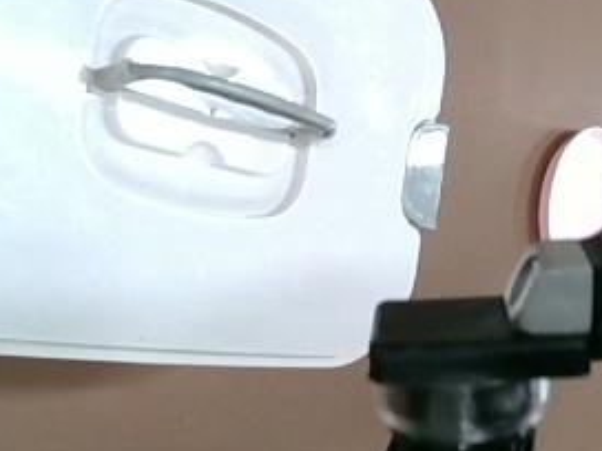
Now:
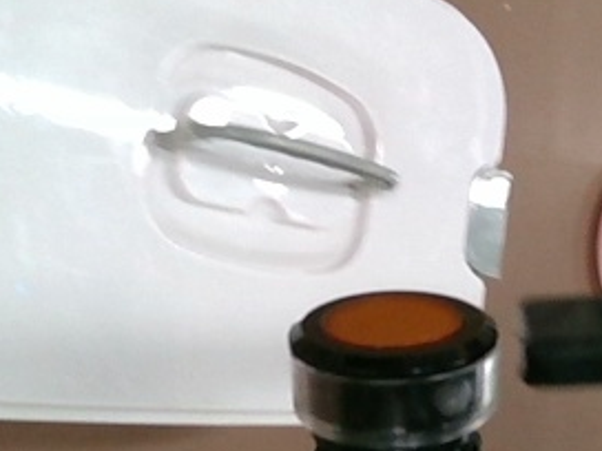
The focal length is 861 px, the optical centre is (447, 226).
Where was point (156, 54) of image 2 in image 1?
out of view
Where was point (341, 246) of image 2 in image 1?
[280, 192]
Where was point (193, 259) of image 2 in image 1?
[129, 199]
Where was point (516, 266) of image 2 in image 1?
[454, 218]
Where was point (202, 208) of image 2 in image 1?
[139, 150]
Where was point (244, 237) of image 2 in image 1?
[181, 180]
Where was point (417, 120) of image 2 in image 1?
[357, 71]
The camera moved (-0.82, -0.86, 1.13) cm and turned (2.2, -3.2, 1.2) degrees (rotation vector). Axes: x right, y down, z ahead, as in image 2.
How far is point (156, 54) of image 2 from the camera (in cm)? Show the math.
Same point in image 1: out of view, so can't triangulate
Depth: about 35.2 cm
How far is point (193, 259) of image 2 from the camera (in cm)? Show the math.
Same point in image 1: (129, 199)
Lens distortion: small
Without the rotation = (129, 199) rotated by (-2.2, 3.2, -1.2) degrees = (183, 238)
Disparity in y = 238 - 259 = -21 px
Pixels from centre = 238 - 226 = 12 px
Depth = (focal length * move down - pixels from centre * move ahead) / disparity = (861 * (-0.86) - 12 * 1.13) / (-21) = (-740.46 - 13.56) / (-21) = -754.02 / (-21) = 35.9 cm
